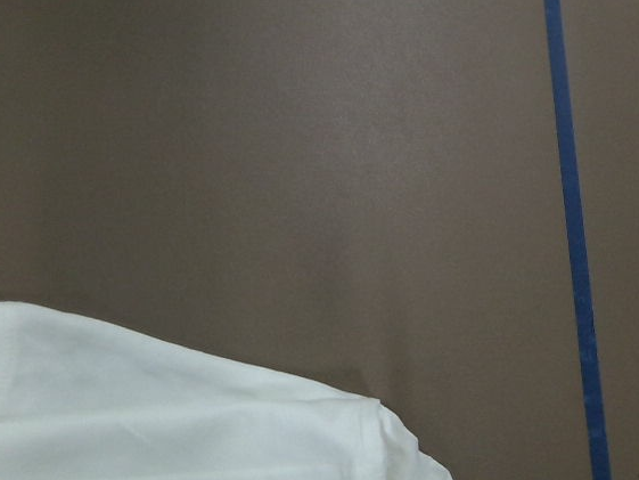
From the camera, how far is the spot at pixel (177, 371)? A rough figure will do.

approx. 26 centimetres

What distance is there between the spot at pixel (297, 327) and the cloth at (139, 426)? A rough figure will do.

approx. 9 centimetres

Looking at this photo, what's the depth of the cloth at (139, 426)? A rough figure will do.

approx. 25 centimetres

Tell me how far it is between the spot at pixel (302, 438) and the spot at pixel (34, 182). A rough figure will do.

approx. 19 centimetres

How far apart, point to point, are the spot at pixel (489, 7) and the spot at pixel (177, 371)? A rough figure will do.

approx. 27 centimetres

